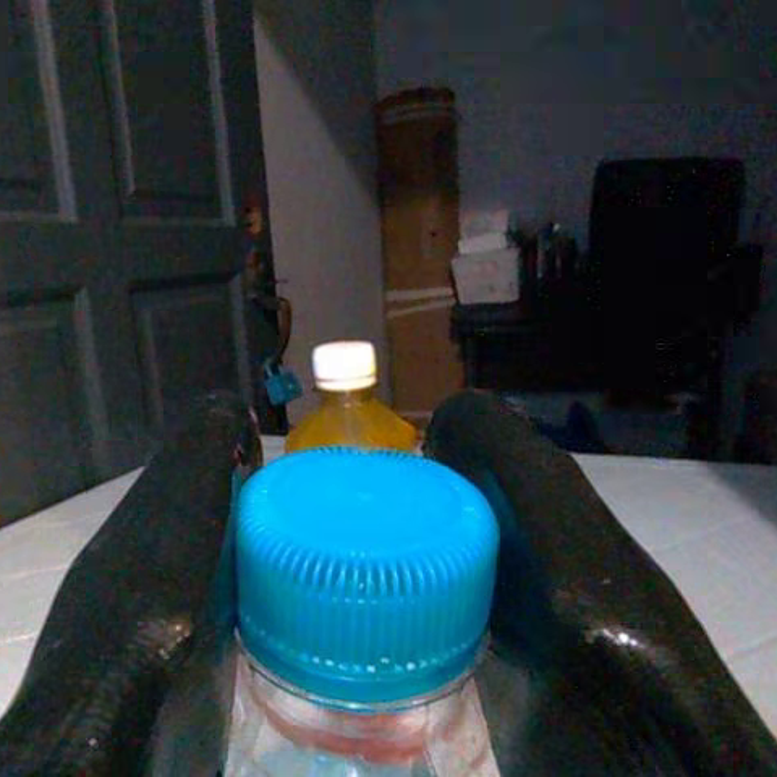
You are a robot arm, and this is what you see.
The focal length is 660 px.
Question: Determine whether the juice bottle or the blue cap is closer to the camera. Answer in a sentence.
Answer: Of the juice bottle and the blue cap, the shallower in depth is the blue cap.

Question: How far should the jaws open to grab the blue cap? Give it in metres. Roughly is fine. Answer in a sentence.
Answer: The width across the blue cap works out to 0.03m.

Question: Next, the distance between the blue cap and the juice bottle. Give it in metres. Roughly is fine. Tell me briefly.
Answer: Straight-line distance, the blue cap to the juice bottle: 0.25m.

